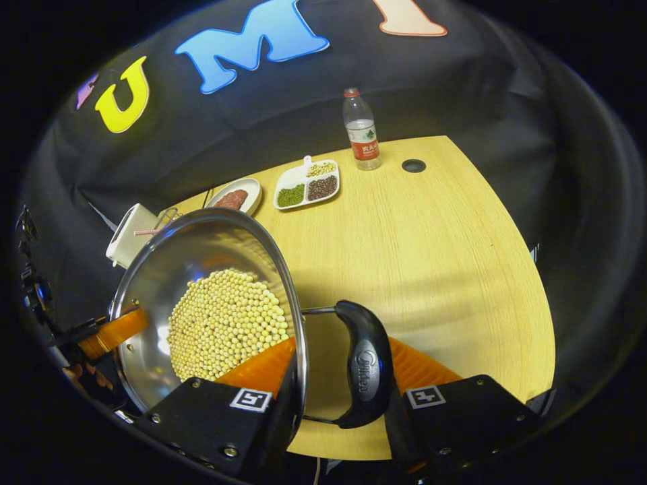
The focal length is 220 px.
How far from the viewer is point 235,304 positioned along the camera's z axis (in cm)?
19.8

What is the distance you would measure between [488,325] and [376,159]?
406mm

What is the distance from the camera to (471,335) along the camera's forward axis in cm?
20.3

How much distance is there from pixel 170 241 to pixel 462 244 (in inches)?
15.58

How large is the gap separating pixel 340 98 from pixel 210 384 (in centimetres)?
53.9

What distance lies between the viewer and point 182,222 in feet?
0.640

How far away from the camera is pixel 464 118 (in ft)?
1.206

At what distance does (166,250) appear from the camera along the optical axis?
207 millimetres

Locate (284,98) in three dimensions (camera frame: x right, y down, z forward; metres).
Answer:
(-0.091, -0.364, 0.374)

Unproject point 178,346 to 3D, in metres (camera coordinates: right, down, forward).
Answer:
(-0.178, 0.140, 0.187)

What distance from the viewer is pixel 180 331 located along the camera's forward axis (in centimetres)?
19.9

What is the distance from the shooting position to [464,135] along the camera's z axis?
0.413 meters

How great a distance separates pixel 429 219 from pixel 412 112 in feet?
1.050

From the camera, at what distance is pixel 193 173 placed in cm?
56.3

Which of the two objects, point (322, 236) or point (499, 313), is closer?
point (499, 313)

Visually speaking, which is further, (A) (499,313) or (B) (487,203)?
(B) (487,203)
